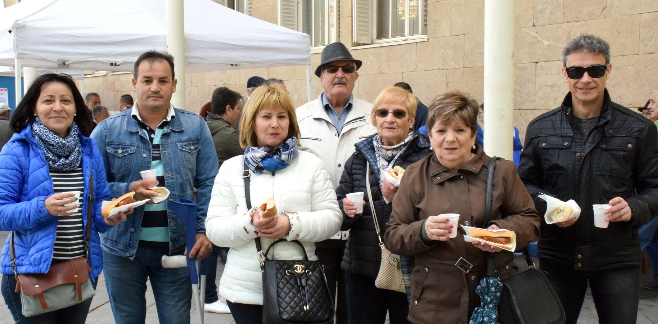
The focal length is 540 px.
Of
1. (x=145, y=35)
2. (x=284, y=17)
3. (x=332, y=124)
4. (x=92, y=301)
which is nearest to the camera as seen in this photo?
(x=332, y=124)

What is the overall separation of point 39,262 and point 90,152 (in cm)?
64

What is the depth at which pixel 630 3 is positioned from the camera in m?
6.86

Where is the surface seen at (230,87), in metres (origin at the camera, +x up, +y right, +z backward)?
(1.58, -2.09, -11.56)

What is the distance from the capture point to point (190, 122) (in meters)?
3.40

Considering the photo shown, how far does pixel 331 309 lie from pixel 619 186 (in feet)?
5.47

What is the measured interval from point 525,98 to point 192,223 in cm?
604

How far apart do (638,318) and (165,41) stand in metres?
5.73

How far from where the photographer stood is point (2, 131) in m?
7.49

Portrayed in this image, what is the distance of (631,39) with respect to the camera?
6859 millimetres

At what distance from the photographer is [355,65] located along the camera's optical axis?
157 inches

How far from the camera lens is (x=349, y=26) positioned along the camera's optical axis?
960 centimetres

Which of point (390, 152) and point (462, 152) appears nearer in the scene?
point (462, 152)

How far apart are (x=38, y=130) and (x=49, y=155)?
14 centimetres

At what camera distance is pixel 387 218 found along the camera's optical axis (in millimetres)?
3107

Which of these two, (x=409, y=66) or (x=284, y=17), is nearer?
(x=409, y=66)

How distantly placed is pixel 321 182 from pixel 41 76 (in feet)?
5.58

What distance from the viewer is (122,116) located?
3295 millimetres

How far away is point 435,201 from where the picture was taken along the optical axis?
2598 millimetres

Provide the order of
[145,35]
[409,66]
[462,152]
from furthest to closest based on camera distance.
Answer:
[409,66] → [145,35] → [462,152]

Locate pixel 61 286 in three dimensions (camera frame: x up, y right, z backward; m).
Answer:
(-0.66, -1.42, -2.89)

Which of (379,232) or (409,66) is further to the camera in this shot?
(409,66)

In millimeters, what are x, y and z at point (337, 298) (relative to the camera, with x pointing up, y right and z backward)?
(-926, 55, -3703)
